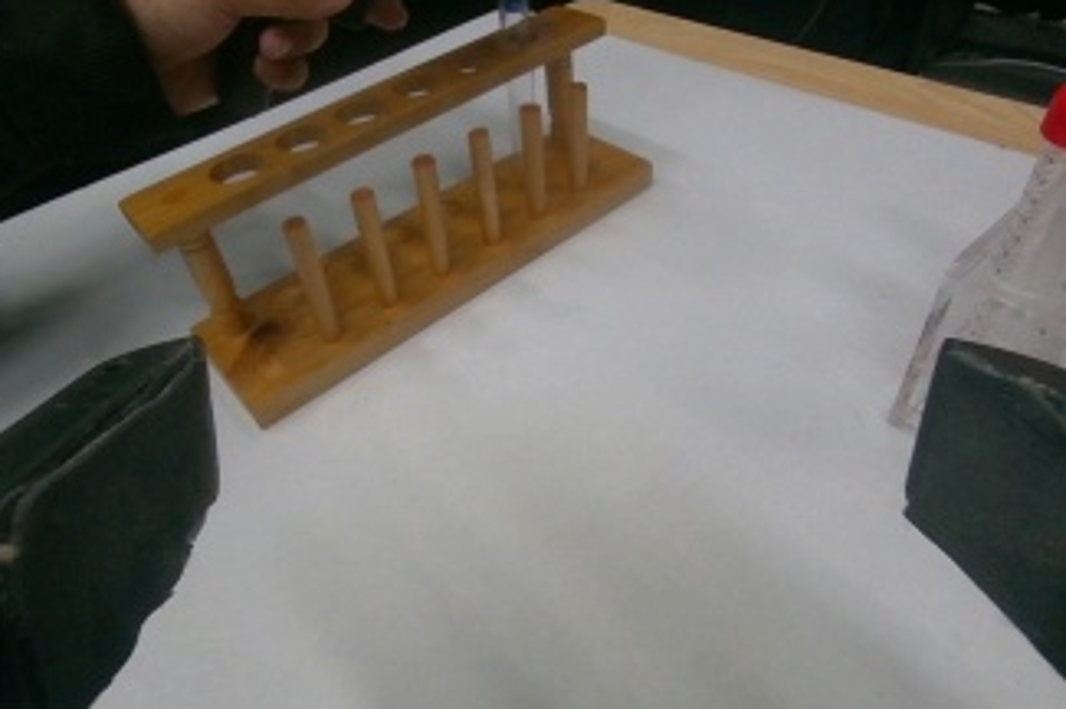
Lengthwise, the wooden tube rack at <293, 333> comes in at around 19.3 cm.
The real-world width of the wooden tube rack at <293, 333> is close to 10.4 cm.
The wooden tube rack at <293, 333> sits 31.3 cm from the camera.
